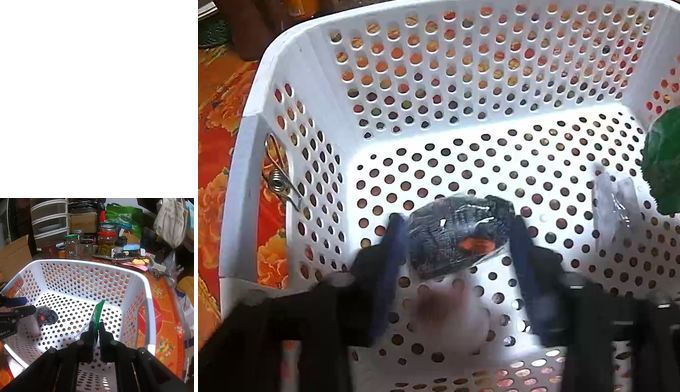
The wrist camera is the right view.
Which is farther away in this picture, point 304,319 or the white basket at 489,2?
white basket at 489,2
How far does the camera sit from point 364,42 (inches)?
6.3
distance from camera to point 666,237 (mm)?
193
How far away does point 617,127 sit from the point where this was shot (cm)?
23.7
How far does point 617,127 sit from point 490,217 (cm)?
16.2
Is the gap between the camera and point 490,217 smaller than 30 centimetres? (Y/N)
Y
